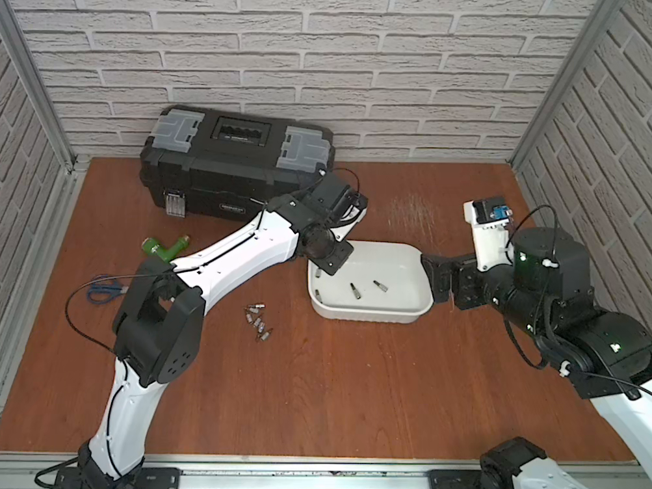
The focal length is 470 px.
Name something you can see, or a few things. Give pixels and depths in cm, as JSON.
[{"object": "black plastic toolbox", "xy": [244, 162], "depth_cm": 98.2}]
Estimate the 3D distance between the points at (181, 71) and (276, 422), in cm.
75.6
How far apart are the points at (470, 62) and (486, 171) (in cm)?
30.7
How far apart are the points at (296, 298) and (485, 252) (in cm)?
45.7
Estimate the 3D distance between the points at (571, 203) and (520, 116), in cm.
24.4
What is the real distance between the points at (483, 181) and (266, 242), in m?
0.810
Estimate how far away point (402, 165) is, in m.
1.226
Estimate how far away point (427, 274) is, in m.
0.676
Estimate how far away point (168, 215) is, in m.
1.079
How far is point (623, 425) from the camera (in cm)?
44.4
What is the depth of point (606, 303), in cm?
93.7
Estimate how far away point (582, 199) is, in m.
1.014
